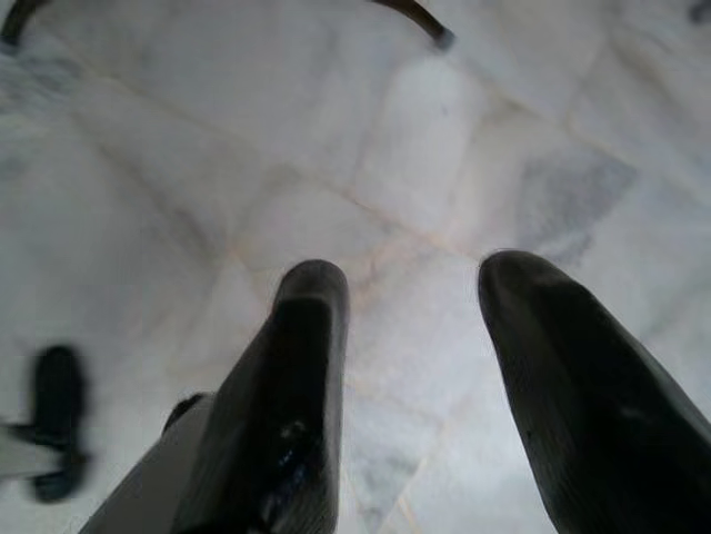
From where this photo was taken, how far away is the spot at <519, 213> (centimetres)? A rough figure will do. Leave out the unit.
65
From where this photo was taken, how far away is the spot at <318, 46> (centimetres)? A rough figure will do. Leave out the unit.
65
From where this photo was taken, how far away is the spot at <496, 110> (centimetres)? A rough figure will do. Leave out the unit.
66
From where this photo was taken, how far away is the spot at <349, 47> (centimetres)? A rough figure will do. Leave out the unit.
66
From where this photo was taken, how far away is the spot at <46, 85> (centimetres)? A rough figure will do. Leave out the unit.
63
From where this photo was taken, how far away is the spot at <361, 135> (centimetres)? A rough figure will do. Leave out the unit.
65
